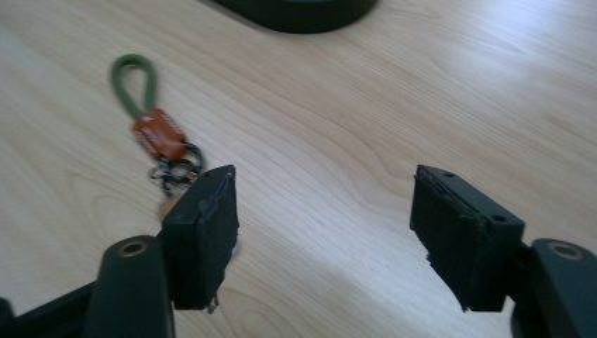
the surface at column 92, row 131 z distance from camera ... 21.6 cm
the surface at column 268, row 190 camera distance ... 19.6 cm
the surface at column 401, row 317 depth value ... 16.4 cm
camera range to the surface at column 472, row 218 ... 7.1 cm
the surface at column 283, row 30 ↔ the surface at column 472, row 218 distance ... 23.0 cm
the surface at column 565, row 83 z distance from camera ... 23.2 cm
